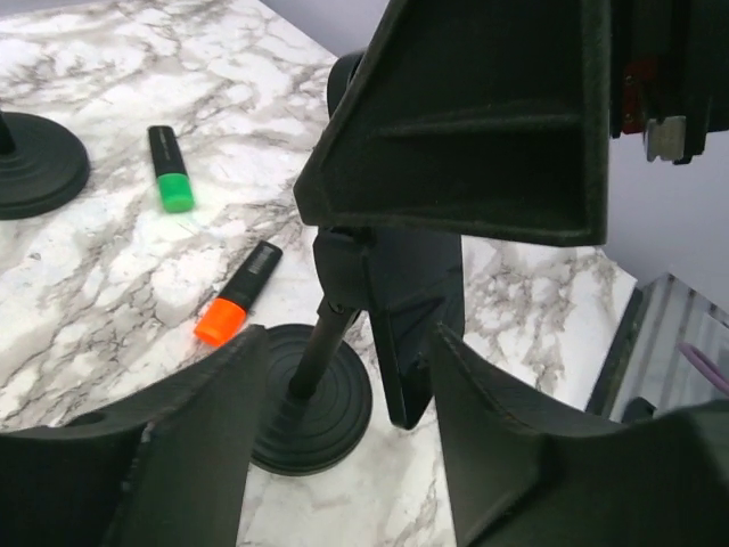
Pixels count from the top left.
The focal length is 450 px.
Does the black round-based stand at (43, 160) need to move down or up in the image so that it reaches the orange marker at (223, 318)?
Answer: down
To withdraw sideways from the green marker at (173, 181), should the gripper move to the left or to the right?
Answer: right
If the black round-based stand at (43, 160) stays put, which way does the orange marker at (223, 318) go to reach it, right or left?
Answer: left
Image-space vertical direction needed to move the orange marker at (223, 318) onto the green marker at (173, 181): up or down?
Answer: up
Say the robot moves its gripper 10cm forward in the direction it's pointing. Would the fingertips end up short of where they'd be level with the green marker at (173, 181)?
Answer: yep
